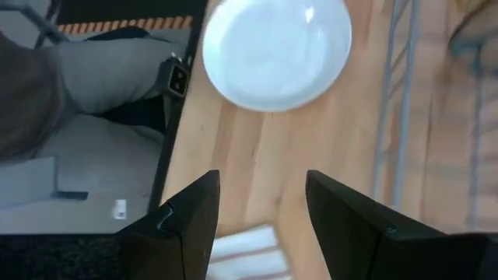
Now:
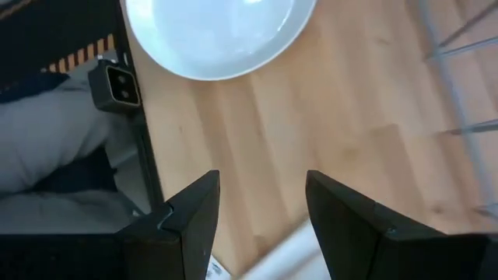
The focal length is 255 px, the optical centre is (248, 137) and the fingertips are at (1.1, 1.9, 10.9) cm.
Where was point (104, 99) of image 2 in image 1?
[162, 84]
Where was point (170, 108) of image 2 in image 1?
[202, 110]
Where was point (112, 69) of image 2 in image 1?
[177, 67]
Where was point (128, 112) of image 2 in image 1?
[173, 98]
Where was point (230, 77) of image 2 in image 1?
[250, 109]
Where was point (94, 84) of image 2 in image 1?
[161, 72]
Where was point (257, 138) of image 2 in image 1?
[249, 158]
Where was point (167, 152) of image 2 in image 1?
[185, 138]
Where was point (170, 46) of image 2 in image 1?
[224, 67]
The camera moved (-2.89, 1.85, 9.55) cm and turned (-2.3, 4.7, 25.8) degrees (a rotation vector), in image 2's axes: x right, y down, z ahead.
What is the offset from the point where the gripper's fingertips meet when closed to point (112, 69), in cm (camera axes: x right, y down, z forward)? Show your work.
Match in image 1: (177, 67)
Lens distortion: small
Corrected for the turn = (177, 67) rotated by (2.3, -4.7, -25.8) degrees = (127, 98)
Disparity in y = 98 − 69 = 29 px
Pixels from centre = 98 − 137 = -39 px
Depth = (focal length × move down − pixels from centre × move ahead) / disparity = (255 × 1.85 − (-39) × 9.55) / 29 = (471.75 − (-372.45)) / 29 = 844.2 / 29 = 29.1 cm
Right of the camera ≈ -15.7 cm
Down from the camera ≈ -7.9 cm
Offset = (right, down, depth) − fingertips = (-15.7, -7.9, 29.1) − (1.1, 1.9, 10.9) = (-16.8, -9.8, 18.2) cm
If I closed now, would that point be between the fingertips? no
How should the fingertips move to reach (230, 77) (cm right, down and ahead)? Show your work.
Match in image 1: (250, 109)
Lens distortion: small
Corrected for the turn = (250, 109) rotated by (2.3, -4.7, -25.8) degrees = (215, 105)
Disparity in y = 105 − 77 = 28 px
Pixels from centre = 105 − 137 = -32 px
Depth = (focal length × move down − pixels from centre × move ahead) / disparity = (255 × 1.85 − (-32) × 9.55) / 28 = (471.75 − (-305.6)) / 28 = 777.35 / 28 = 27.8 cm
Right of the camera = (x − centre x) × depth / focal length = (230 − 248) × 27.8 / 255 = -2.0 cm
Down from the camera = (y − centre y) × depth / focal length = (77 − 137) × 27.8 / 255 = -6.5 cm
Offset = (right, down, depth) − fingertips = (-2.0, -6.5, 27.8) − (1.1, 1.9, 10.9) = (-3.1, -8.4, 16.9) cm
If I closed now, would that point be between the fingertips? no
